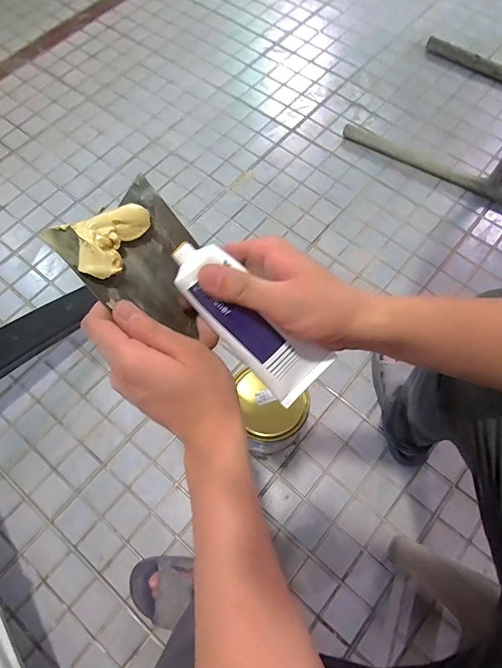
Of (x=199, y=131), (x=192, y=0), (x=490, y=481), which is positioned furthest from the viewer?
(x=192, y=0)

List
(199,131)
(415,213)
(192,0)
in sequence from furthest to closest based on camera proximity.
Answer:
(192,0) > (199,131) > (415,213)

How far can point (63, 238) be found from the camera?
26.6cm

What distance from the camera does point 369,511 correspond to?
83.4cm

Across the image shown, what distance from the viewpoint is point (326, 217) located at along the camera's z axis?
1175 millimetres

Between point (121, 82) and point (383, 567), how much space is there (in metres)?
1.687

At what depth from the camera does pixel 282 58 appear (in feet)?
5.048

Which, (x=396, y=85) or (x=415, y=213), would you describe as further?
(x=396, y=85)

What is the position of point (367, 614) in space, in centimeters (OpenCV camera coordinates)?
(23.1, 55.6, 75.0)

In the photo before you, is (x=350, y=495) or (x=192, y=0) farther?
(x=192, y=0)

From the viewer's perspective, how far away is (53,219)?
1.186 m

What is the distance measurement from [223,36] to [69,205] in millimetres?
960

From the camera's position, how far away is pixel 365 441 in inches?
35.25

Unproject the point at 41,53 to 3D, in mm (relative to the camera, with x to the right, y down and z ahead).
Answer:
(-796, -1066, 1557)

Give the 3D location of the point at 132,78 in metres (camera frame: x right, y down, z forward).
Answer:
(-0.425, -0.912, 1.459)

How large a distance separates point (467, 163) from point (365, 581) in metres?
1.247

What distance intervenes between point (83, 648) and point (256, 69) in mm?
1797

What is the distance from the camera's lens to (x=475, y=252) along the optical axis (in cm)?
113.3

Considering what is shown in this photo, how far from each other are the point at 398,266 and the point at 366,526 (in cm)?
67.2

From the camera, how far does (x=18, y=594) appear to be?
77.2cm

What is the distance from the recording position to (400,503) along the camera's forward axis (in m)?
0.841

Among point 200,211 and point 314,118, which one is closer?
point 200,211

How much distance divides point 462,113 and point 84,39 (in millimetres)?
1444
